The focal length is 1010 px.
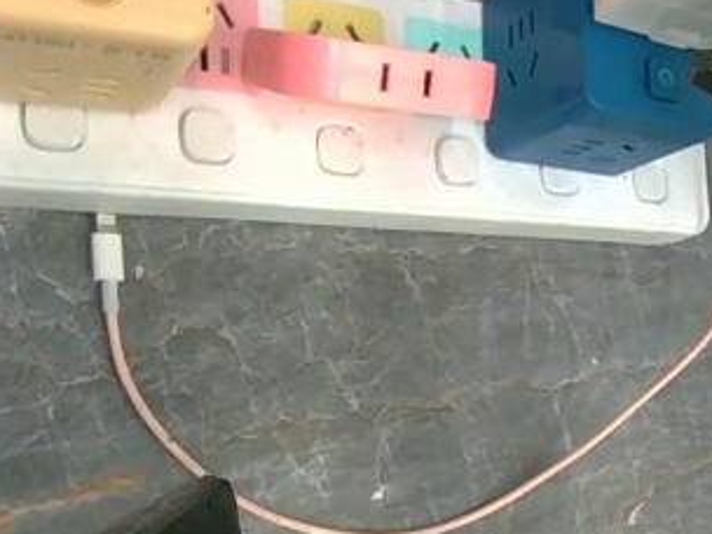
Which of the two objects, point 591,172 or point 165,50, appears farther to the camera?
point 591,172

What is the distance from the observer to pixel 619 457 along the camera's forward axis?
388 mm

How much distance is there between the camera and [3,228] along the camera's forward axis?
31.8 cm

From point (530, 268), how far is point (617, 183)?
46 millimetres

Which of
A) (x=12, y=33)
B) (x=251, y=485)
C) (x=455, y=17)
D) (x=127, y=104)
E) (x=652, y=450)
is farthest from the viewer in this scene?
(x=652, y=450)

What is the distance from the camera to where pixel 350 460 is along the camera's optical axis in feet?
1.13

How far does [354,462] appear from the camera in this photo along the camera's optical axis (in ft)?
1.14

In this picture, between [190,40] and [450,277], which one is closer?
[190,40]

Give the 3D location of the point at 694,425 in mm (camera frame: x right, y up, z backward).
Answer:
(142, -66, -406)

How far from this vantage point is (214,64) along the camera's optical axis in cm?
31.9

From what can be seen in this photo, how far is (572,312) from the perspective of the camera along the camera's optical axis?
0.39 metres

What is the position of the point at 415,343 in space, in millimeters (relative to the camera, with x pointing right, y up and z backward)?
(22, -27, -363)

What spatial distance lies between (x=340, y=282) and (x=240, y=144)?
0.06 meters

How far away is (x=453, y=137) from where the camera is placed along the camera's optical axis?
0.35 m

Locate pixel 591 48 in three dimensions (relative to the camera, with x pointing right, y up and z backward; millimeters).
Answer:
(70, 65, -301)

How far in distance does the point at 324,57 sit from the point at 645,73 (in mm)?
102

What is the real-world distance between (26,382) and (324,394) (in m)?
0.09

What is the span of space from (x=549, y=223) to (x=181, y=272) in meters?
0.13

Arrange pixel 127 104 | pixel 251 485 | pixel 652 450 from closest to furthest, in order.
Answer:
pixel 127 104, pixel 251 485, pixel 652 450

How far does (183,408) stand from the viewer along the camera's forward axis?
32.8cm

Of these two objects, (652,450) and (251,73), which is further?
(652,450)

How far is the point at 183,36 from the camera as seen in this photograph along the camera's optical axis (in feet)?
0.84

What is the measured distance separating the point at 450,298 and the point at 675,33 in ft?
0.41
